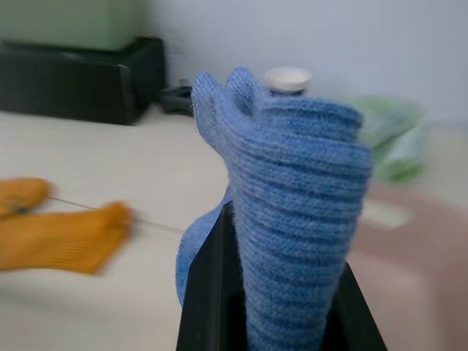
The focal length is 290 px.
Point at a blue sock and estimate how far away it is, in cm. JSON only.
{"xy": [300, 171], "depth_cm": 5.1}
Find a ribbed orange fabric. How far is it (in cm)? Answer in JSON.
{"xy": [75, 241], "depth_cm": 30.8}
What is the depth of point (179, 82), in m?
0.68
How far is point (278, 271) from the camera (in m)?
0.05
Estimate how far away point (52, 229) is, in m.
0.32
